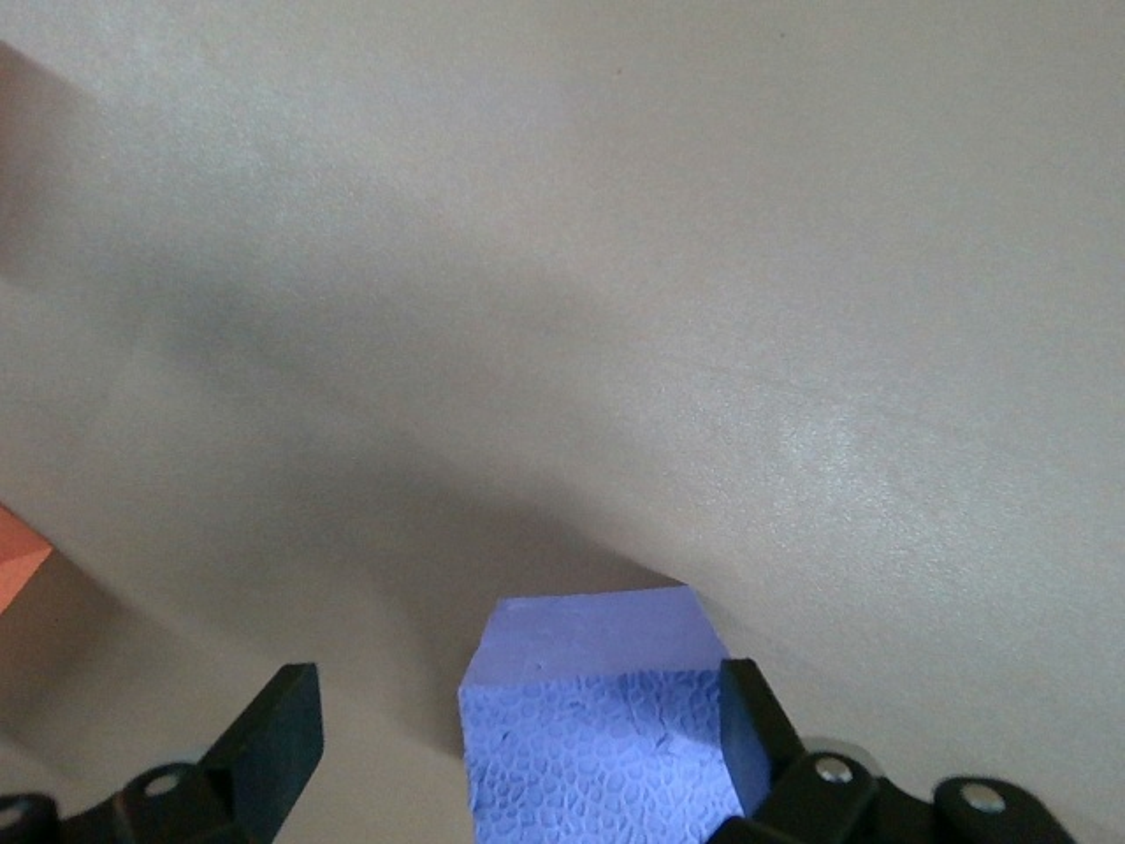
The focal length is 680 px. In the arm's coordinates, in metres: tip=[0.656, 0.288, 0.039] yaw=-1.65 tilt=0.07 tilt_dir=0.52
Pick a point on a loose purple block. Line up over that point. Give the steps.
Loose purple block: pixel (598, 713)
Spot straight below the gripper: (521, 672)
Gap right in the image ≈ 0.018 m
Gap up in the image ≈ -0.002 m
Image right, in the arm's axes = (cos(yaw), sin(yaw)) = (cos(-1.65), sin(-1.65)) = (-0.079, -0.997)
Image up, in the arm's axes = (-sin(yaw), cos(yaw)) = (0.997, -0.079)
Move = gap right × image right + gap up × image up = 0.018 × (-0.079, -0.997) + (-0.002) × (0.997, -0.079) = (-0.003, -0.018) m
Goal = tip + move = (0.656, 0.288) + (-0.003, -0.018) = (0.653, 0.270) m
Distance to move = √((-0.003)² + (-0.018)²) = 0.018 m
Lined up to begin with (within 0.02 m)? 0.018 < 0.02, so yes
